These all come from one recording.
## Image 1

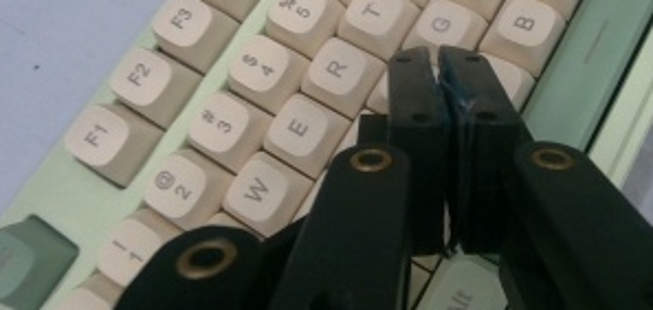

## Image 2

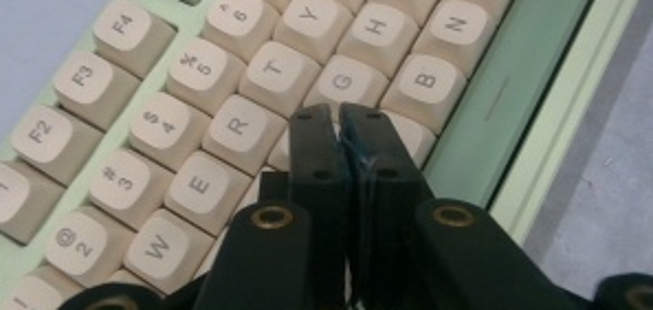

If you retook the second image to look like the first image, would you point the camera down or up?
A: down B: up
A

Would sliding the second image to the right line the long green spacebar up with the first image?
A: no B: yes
B

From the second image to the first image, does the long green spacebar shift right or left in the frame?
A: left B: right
B

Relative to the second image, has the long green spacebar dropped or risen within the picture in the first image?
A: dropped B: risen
B

